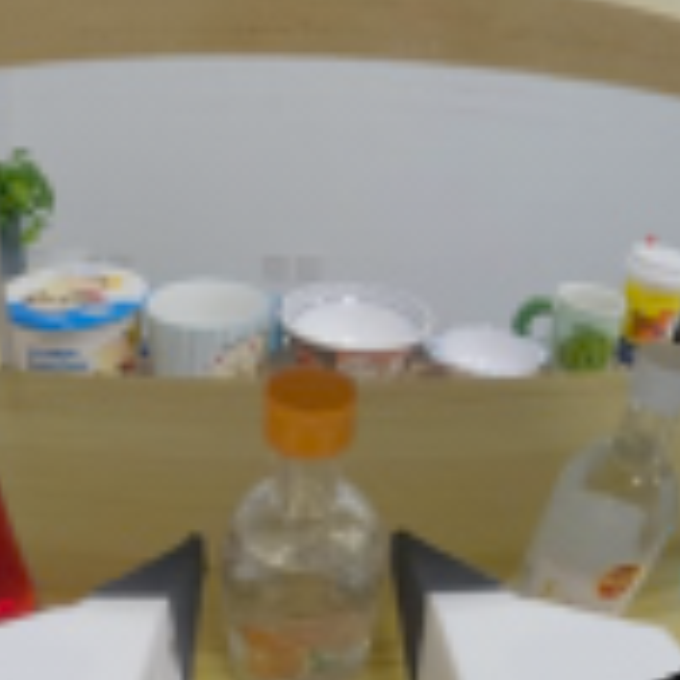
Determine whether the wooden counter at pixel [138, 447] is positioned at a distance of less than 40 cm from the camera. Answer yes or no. yes
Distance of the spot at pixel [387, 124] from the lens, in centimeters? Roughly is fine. It's roughly 183 cm from the lens.
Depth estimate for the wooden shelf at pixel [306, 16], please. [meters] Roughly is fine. 0.06 m.
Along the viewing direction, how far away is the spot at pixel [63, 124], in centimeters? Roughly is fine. I'd say 171 cm.
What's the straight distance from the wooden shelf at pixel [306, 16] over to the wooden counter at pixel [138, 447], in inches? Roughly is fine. Just about 9 in.
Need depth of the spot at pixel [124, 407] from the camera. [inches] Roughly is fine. Maybe 11 in.
